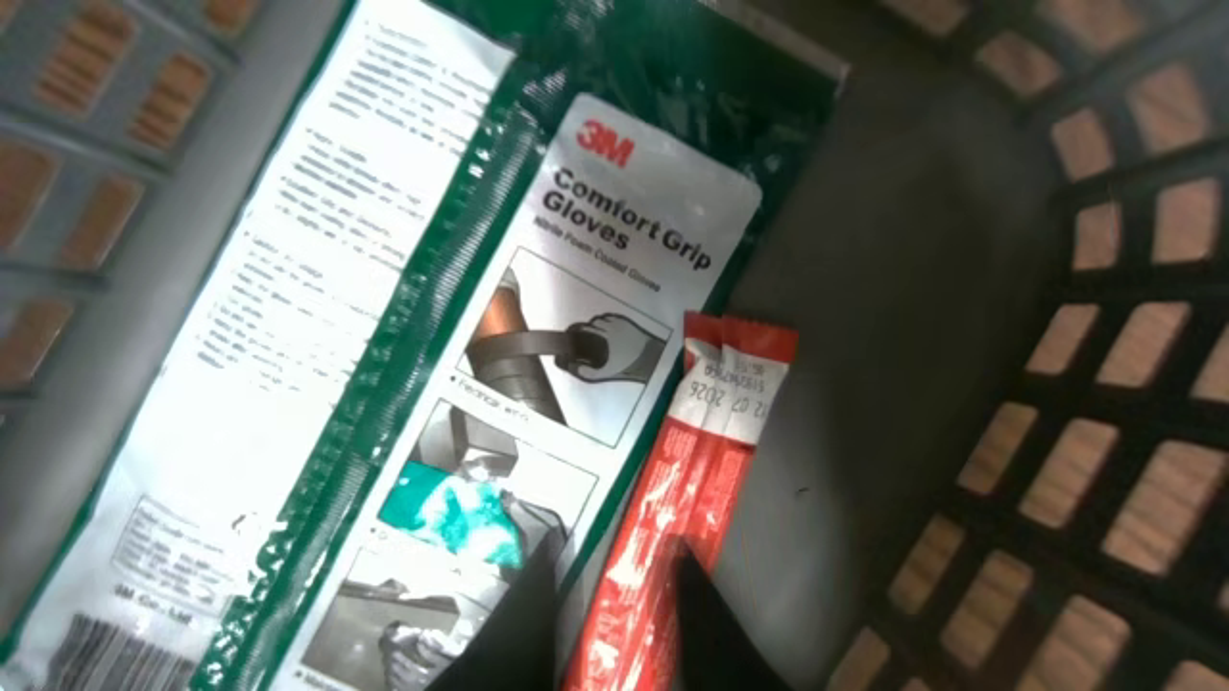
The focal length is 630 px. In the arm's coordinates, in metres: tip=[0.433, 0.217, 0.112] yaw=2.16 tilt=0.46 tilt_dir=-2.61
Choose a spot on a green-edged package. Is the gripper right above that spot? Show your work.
Green-edged package: pixel (540, 154)
Where the gripper would land: (608, 465)
Gap right in the picture ~ -0.020 m
Gap up in the picture ~ 0.088 m
Picture right, in the arm's axes = (cos(yaw), sin(yaw)) = (cos(2.16), sin(2.16)) = (-0.556, 0.831)
Picture up, in the arm's axes = (-sin(yaw), cos(yaw)) = (-0.831, -0.556)
Move = gap right * picture right + gap up * picture up = -0.020 * (-0.556, 0.831) + 0.088 * (-0.831, -0.556) = (-0.062, -0.066) m
Target = tip + move = (0.433, 0.217) + (-0.062, -0.066) = (0.371, 0.151) m
Distance to move = sqrt((-0.062)**2 + (-0.066)**2) = 0.091 m
Lined up (within 0.02 m)? 0.091 >= 0.02, so no
